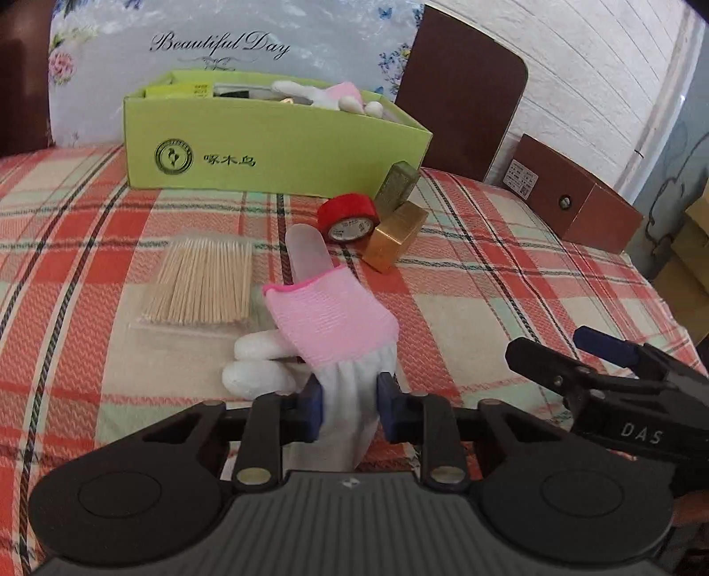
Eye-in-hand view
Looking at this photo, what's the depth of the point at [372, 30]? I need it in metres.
approximately 0.306 metres

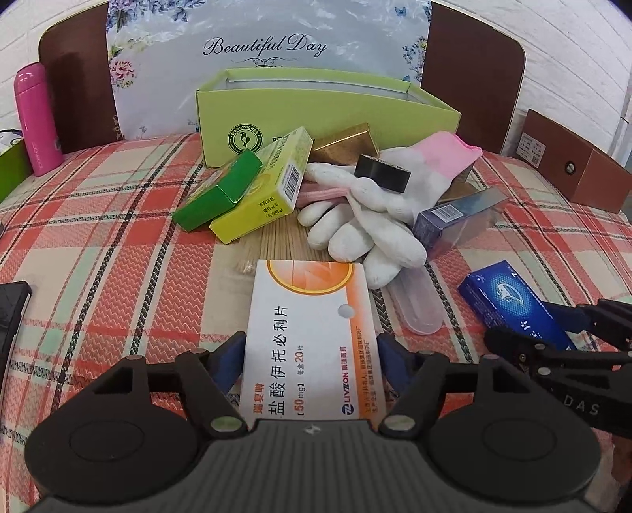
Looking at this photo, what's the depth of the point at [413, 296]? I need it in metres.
approximately 0.188 metres

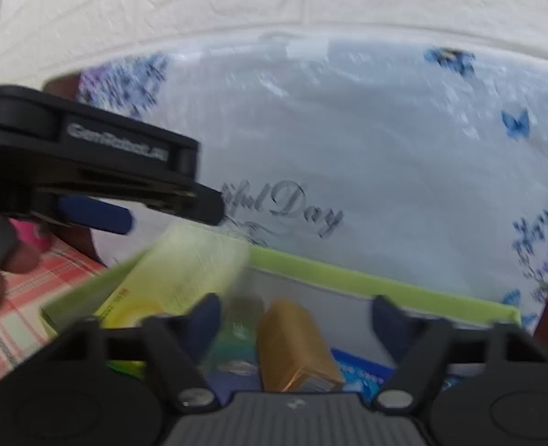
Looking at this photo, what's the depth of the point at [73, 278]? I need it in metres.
approximately 0.369 metres

